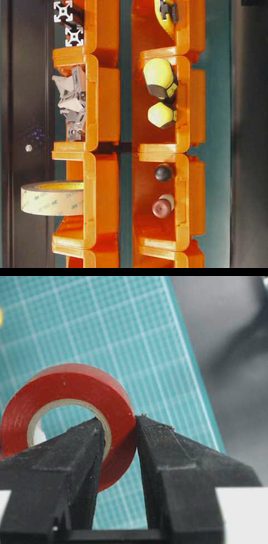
The actual distance between the vinyl tape seen at (67, 379) and point (42, 381) is close to 0.4 inches.
Out of point (208, 513) and the vinyl tape seen at (67, 379), the one further from the camera is the vinyl tape seen at (67, 379).
Point (64, 453) is at a depth of 4.1 inches.
Between point (4, 524) and point (40, 347), the lens is nearest to point (4, 524).
Comparing how far point (42, 381) and point (262, 416) are from the camera, the farther is point (262, 416).
The real-world distance between point (4, 524) and point (208, 513) is approximately 1.6 inches.
